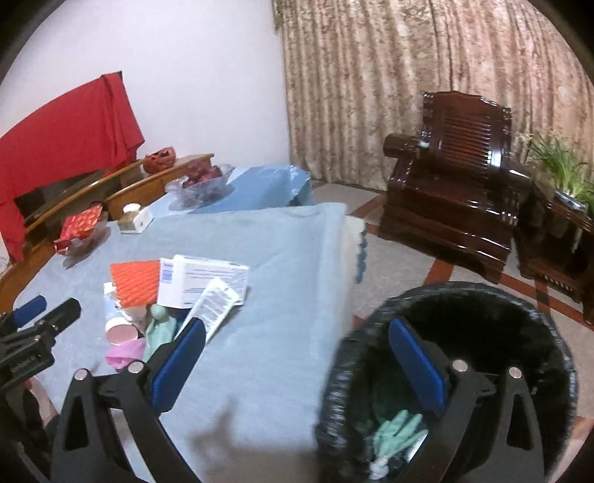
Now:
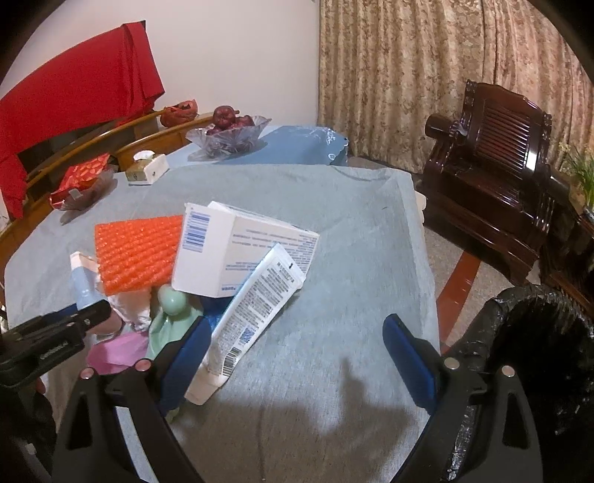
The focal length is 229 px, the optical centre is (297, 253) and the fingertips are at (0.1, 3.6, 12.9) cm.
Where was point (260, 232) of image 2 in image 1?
[204, 270]
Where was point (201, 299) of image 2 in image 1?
[174, 310]
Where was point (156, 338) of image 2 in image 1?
[150, 337]
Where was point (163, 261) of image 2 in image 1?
[154, 289]
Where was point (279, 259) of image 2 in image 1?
[218, 285]
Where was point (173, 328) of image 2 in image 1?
[159, 327]
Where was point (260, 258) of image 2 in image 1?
[205, 285]
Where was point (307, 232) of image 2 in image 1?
[239, 266]
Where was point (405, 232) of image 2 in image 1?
[318, 258]
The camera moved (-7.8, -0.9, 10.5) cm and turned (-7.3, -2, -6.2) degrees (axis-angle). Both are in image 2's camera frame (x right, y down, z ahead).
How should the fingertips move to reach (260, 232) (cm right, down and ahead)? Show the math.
Same point in image 1: (204, 270)
Lens distortion: too large to triangulate
Depth by eye ≈ 15.4 cm
Right of the camera = (x - centre x) * depth / focal length = (260 - 297) * 15.4 / 229 = -2.5 cm
Down from the camera = (y - centre y) * depth / focal length = (232 - 253) * 15.4 / 229 = -1.4 cm
From the fingertips = (right, down, depth) - fingertips = (-2.5, -1.4, 15.4) - (0.1, 3.6, 12.9) = (-2.6, -5.0, 2.5) cm
Is that point where the fingertips would close? no
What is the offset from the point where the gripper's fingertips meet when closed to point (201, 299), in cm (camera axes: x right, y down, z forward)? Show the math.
Same point in image 1: (174, 310)
Lens distortion: too large to triangulate
Depth by eye ≈ 15.0 cm
Right of the camera ≈ -6.8 cm
Down from the camera ≈ 3.3 cm
From the fingertips = (right, down, depth) - fingertips = (-6.8, 3.3, 15.0) - (0.1, 3.6, 12.9) = (-6.9, -0.3, 2.1) cm
Is that point where the fingertips would close? no
